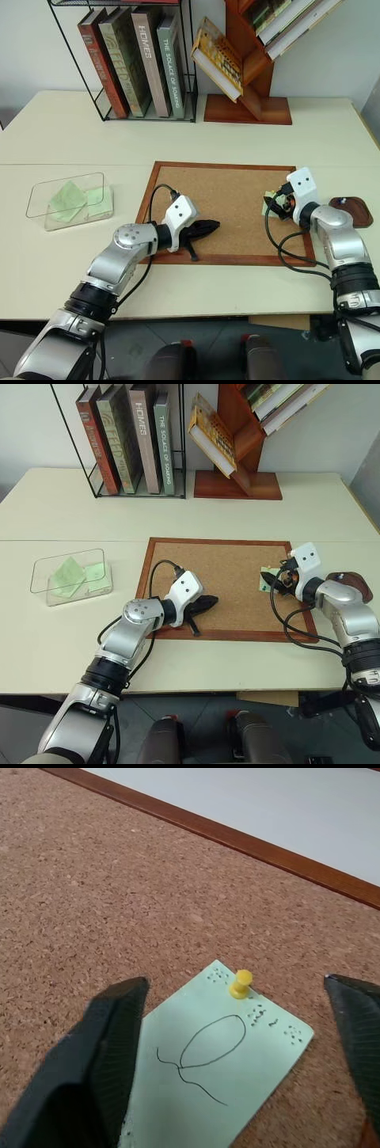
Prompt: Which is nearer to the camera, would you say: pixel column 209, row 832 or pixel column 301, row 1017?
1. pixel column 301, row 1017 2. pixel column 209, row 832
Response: 1.

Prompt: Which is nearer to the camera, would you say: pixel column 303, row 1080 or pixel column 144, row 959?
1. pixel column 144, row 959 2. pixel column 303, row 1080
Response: 2.

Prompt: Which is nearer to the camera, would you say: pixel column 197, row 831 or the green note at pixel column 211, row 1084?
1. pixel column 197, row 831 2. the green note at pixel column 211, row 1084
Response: 2.

